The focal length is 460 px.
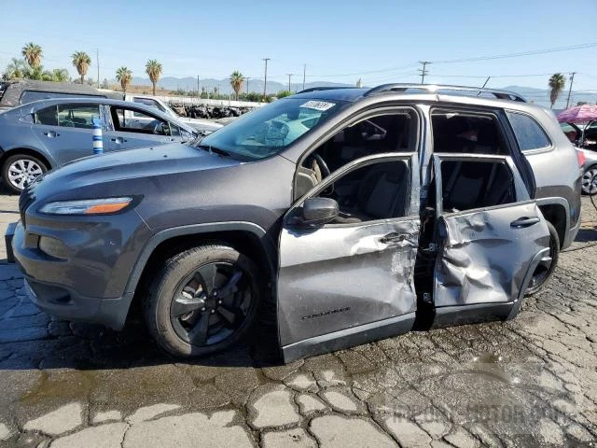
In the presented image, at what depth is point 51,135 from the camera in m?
7.18

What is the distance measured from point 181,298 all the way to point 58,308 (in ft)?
2.25

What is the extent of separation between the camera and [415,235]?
3.06m

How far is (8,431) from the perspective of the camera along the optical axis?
7.32ft

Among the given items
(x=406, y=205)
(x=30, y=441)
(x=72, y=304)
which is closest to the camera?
(x=30, y=441)

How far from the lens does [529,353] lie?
334 centimetres

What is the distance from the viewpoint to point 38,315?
343cm

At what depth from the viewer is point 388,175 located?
3.47m

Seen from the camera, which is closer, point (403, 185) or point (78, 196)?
point (78, 196)

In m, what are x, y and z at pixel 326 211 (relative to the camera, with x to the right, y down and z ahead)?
(0.17, -0.07, 2.67)

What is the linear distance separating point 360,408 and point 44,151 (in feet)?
21.8

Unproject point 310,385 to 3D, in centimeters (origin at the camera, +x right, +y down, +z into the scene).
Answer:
(7, 98, 278)

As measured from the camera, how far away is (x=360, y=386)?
279 centimetres

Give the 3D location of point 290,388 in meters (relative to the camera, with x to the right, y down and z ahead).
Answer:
(-0.05, 0.98, 2.72)

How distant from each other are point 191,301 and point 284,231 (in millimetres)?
729

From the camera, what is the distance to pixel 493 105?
3.64 m

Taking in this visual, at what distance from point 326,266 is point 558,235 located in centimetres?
256

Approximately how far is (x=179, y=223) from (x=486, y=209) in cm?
219

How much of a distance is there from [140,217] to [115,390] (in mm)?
998

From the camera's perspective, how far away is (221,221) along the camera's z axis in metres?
2.66

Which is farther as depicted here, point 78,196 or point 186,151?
point 186,151

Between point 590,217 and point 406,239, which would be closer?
point 406,239

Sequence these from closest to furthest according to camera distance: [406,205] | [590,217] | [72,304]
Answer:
[72,304] < [406,205] < [590,217]
